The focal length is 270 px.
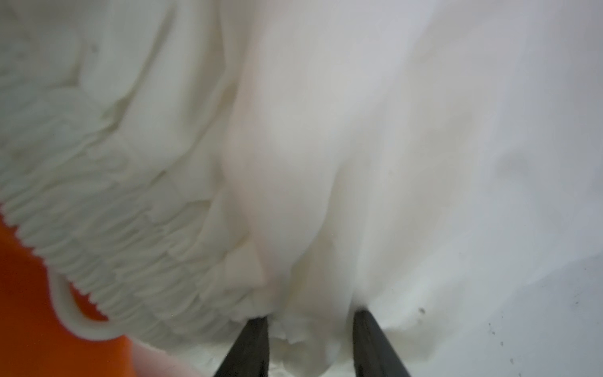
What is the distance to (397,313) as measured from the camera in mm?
120

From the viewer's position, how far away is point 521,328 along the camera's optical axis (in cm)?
16.2

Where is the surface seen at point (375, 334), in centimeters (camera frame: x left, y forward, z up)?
(-2.2, 8.1, -4.0)

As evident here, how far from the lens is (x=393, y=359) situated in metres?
0.072

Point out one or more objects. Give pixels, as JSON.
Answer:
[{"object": "gathered waistband", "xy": [101, 226]}]

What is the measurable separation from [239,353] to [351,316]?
0.152 ft

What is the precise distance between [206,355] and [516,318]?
0.174 meters

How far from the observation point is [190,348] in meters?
0.104

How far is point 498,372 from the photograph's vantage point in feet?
0.568

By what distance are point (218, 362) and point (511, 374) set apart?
190 millimetres

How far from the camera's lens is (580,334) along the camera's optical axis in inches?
6.73

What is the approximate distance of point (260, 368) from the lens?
0.085 metres

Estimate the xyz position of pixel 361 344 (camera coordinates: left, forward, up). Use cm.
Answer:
(-1.8, 8.4, -4.4)

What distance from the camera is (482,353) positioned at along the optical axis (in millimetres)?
165

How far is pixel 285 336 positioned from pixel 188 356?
3.7 cm
